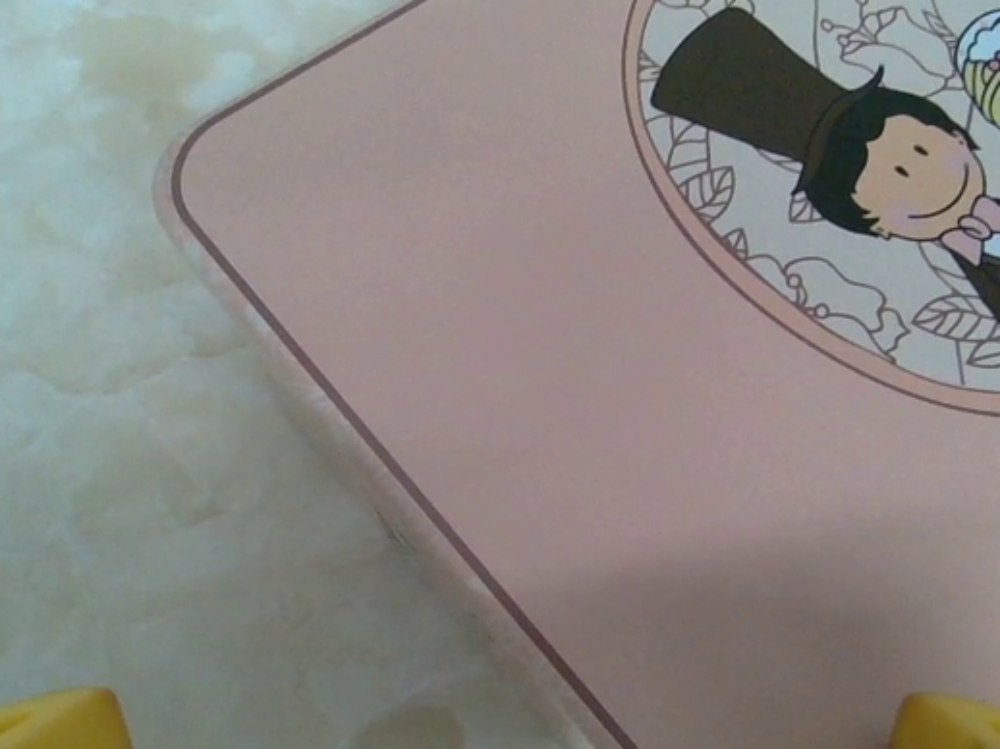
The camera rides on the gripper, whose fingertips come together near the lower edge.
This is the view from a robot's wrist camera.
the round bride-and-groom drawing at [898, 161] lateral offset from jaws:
0.07 m to the right
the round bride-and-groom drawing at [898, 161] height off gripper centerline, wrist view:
0.06 m up
